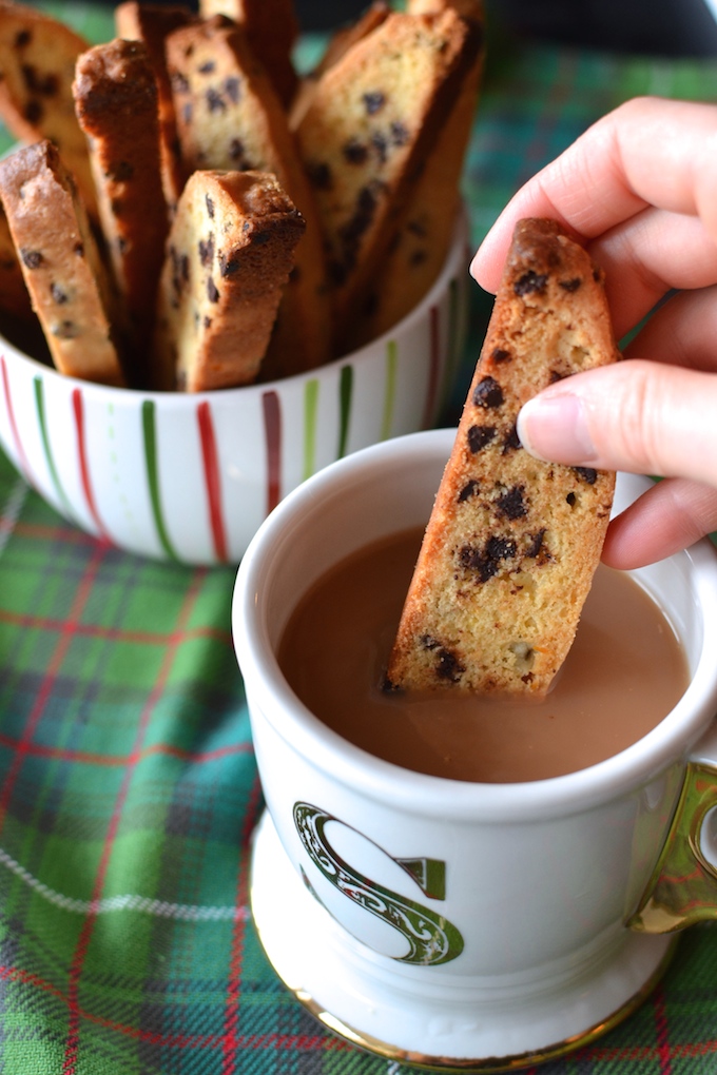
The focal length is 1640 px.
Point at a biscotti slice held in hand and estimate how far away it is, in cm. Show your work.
Location: (509, 494)
Edges: (478, 691), (558, 227)
Apparent size = √((558 − 478)² + (691 − 227)²) = 471 px
True size ≈ 9.0 cm
Distance from the camera = focal length × true size ÷ apparent size = 1640 × 9.0 ÷ 471 = 31.3 cm
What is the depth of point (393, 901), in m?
0.308
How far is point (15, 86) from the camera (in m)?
0.417
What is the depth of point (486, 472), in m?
0.310
